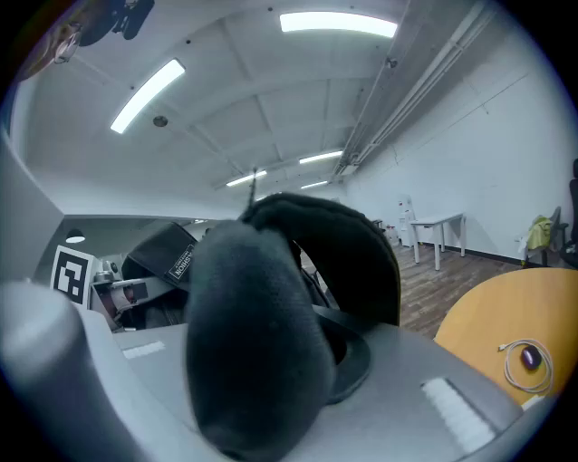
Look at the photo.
- distance camera to the point at (323, 153): 3.33 meters
- depth reading for the point at (278, 178): 5.75 meters
- camera depth of the point at (363, 178): 4.68 meters
- the point at (293, 158) camera depth: 4.56 meters
- distance between the point at (293, 158) and the point at (198, 183): 3.46 meters
- the point at (194, 173) distance to camera: 3.68 meters
